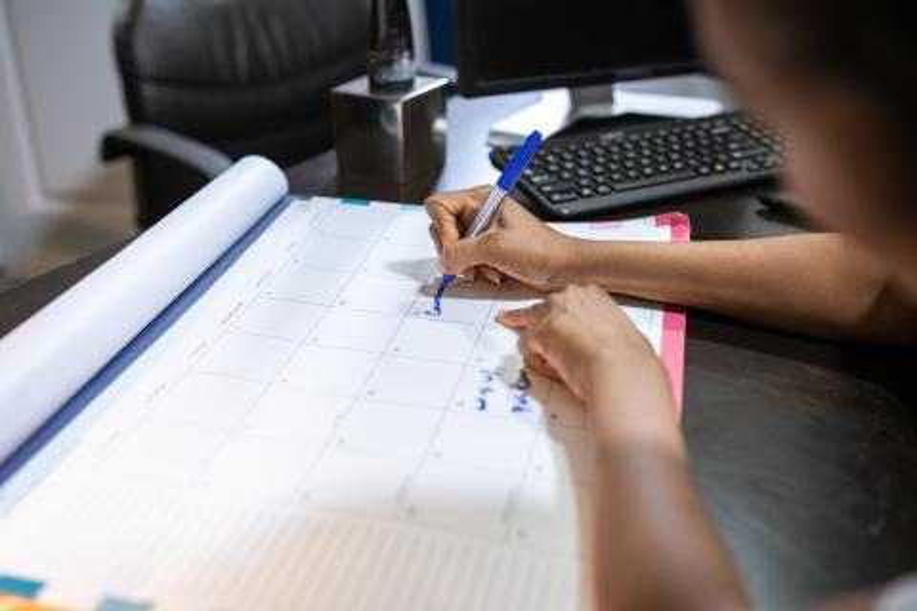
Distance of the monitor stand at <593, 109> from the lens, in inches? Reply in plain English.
From where the picture was taken, the monitor stand at <593, 109> is about 61.1 inches away.
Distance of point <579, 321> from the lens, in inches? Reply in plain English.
From where the picture was taken, point <579, 321> is about 42.1 inches away.
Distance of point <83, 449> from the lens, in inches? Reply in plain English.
From where the picture was taken, point <83, 449> is about 39.4 inches away.
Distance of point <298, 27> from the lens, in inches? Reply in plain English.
From where the picture was taken, point <298, 27> is about 70.7 inches away.
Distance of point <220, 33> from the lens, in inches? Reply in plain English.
From where the picture was taken, point <220, 33> is about 67.3 inches away.
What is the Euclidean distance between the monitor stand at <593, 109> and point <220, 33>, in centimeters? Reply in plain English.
As the crow flies, the monitor stand at <593, 109> to point <220, 33> is 48.3 centimeters.
